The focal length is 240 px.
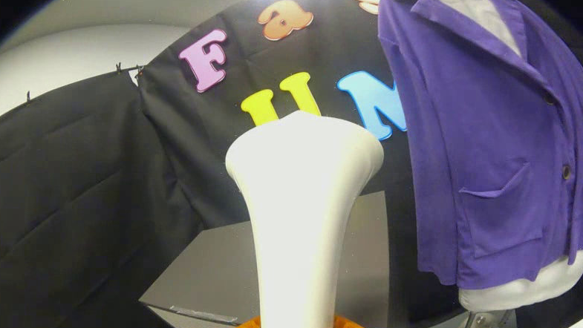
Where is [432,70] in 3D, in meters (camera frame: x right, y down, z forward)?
(0.174, -0.149, 0.252)

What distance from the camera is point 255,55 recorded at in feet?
2.998

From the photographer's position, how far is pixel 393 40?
28.1 cm

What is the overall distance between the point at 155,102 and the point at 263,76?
1.843 feet

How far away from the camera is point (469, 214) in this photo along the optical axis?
0.270m

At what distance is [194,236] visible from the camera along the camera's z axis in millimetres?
1068

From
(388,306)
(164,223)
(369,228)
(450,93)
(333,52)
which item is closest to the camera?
(388,306)

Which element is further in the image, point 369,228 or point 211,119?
point 211,119

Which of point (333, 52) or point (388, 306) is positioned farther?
point (333, 52)

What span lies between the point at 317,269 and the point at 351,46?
91.9 cm

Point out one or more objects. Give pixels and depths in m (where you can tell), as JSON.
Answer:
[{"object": "white garment steamer", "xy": [297, 232], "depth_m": 0.104}, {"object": "white padded form", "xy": [523, 283]}, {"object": "purple jacket", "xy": [494, 143], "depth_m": 0.236}, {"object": "grey worktop", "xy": [212, 277], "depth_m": 0.417}]

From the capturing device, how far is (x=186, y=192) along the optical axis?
1120mm

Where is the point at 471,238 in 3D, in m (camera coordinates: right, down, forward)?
(0.271, 0.110, 0.273)

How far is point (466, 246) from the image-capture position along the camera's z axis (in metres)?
0.279

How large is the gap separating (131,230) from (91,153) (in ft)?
1.410

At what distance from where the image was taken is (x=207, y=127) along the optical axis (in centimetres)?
102.5

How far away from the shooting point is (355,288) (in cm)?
25.2

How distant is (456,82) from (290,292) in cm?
32.1
